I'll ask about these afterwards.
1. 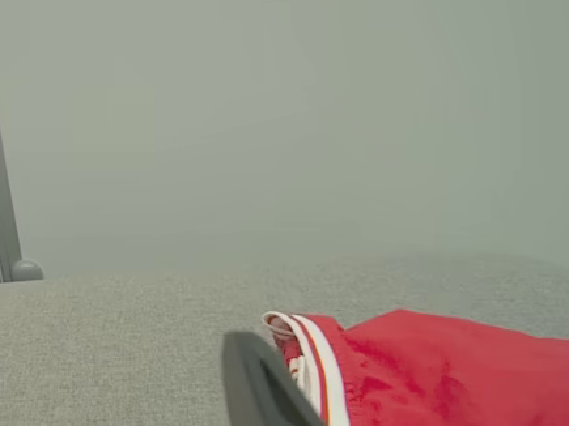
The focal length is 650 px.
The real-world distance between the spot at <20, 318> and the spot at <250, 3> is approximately 44.7 centimeters.
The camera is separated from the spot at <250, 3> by 72.5 centimeters.
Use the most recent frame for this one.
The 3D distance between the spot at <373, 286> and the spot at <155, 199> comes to 37.0 centimeters.
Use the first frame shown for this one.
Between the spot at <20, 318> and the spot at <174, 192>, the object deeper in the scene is the spot at <174, 192>.
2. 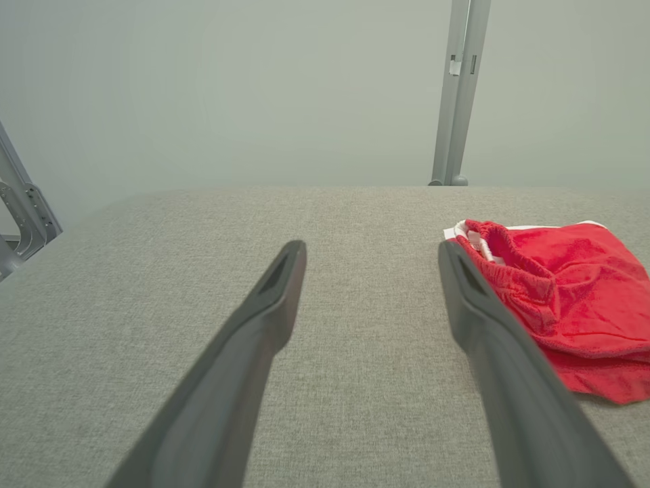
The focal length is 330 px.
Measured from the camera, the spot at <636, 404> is 18.3 centimeters away.
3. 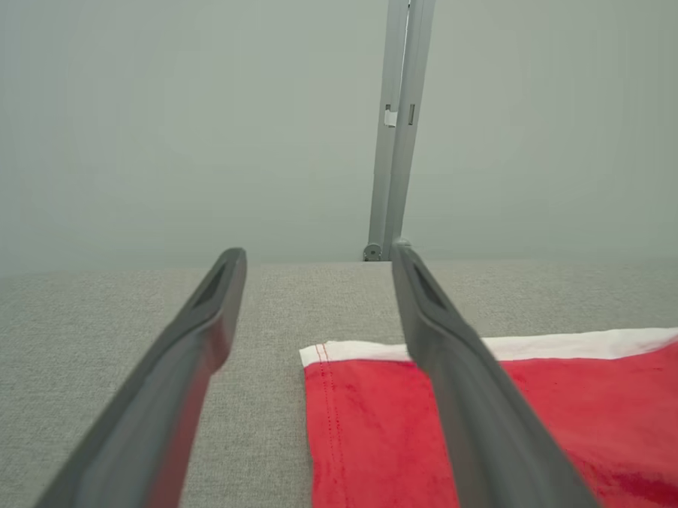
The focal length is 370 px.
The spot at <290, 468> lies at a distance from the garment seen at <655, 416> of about 21.2 centimeters.
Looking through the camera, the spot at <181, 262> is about 70.4 centimeters away.
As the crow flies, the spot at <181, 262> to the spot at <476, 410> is 71.9 centimeters.
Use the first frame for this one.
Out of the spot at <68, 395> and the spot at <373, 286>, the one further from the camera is the spot at <373, 286>.
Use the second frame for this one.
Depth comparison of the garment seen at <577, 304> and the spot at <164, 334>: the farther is the spot at <164, 334>.
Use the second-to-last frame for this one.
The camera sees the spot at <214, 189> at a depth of 48.7 centimeters.
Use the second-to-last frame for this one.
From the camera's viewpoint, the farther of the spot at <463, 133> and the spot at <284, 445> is the spot at <463, 133>.
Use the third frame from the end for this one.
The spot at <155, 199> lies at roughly 77.9 centimeters from the camera.
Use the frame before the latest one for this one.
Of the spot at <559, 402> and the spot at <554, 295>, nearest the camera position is the spot at <559, 402>.
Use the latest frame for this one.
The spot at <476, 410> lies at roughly 6.6 centimeters from the camera.
